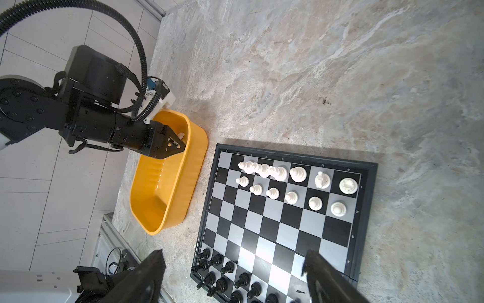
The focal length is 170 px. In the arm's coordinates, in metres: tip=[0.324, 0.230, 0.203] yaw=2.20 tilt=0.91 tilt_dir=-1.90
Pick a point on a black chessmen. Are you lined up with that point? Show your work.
Black chessmen: pixel (244, 279)
Spot straight below the gripper: (304, 228)
Gap right in the image ~ -0.096 m
Gap up in the image ~ -0.075 m
Image right, in the arm's axes = (cos(yaw), sin(yaw)) = (cos(2.20), sin(2.20)) = (-0.589, 0.808)
Image up, in the arm's axes = (-sin(yaw), cos(yaw)) = (-0.808, -0.589)
Move = gap right * image right + gap up * image up = -0.096 * (-0.589, 0.808) + (-0.075) * (-0.808, -0.589) = (0.117, -0.033) m
New position = tip + move = (0.324, 0.230) + (0.117, -0.033) = (0.441, 0.197) m
Distance to move = sqrt(0.117**2 + (-0.033)**2) = 0.122 m
Lined up (within 0.02 m)? 0.122 >= 0.02, so no
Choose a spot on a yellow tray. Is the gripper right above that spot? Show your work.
Yellow tray: pixel (165, 178)
Spot straight below the gripper: (304, 228)
Gap right in the image ~ -0.348 m
Gap up in the image ~ 0.098 m
Image right, in the arm's axes = (cos(yaw), sin(yaw)) = (cos(2.20), sin(2.20)) = (-0.589, 0.808)
Image up, in the arm's axes = (-sin(yaw), cos(yaw)) = (-0.808, -0.589)
Move = gap right * image right + gap up * image up = -0.348 * (-0.589, 0.808) + 0.098 * (-0.808, -0.589) = (0.126, -0.339) m
New position = tip + move = (0.324, 0.230) + (0.126, -0.339) = (0.450, -0.109) m
Distance to move = sqrt(0.126**2 + (-0.339)**2) = 0.362 m
Lined up (within 0.02 m)? 0.362 >= 0.02, so no
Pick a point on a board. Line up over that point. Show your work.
Board: pixel (263, 231)
Spot straight below the gripper: (304, 228)
Gap right in the image ~ -0.062 m
Gap up in the image ~ -0.007 m
Image right, in the arm's axes = (cos(yaw), sin(yaw)) = (cos(2.20), sin(2.20)) = (-0.589, 0.808)
Image up, in the arm's axes = (-sin(yaw), cos(yaw)) = (-0.808, -0.589)
Move = gap right * image right + gap up * image up = -0.062 * (-0.589, 0.808) + (-0.007) * (-0.808, -0.589) = (0.042, -0.046) m
New position = tip + move = (0.324, 0.230) + (0.042, -0.046) = (0.366, 0.184) m
Distance to move = sqrt(0.042**2 + (-0.046)**2) = 0.062 m
Lined up before the move (within 0.02 m)? 0.062 >= 0.02, so no
